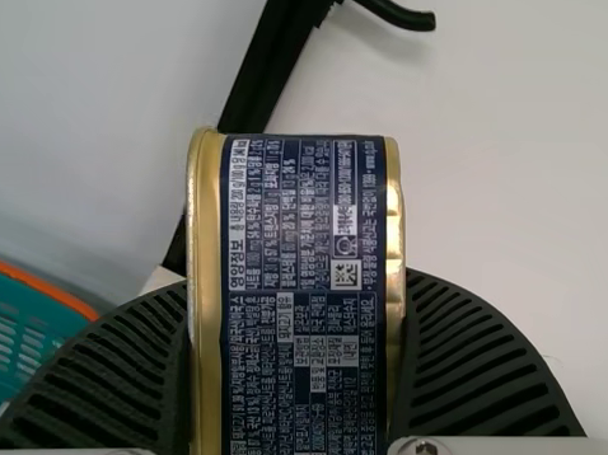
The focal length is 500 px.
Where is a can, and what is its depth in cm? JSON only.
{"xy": [295, 217], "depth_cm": 10.4}
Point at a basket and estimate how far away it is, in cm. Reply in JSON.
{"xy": [1, 319], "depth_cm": 57.2}
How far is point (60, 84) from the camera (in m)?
0.510
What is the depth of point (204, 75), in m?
0.485
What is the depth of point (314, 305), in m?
0.105
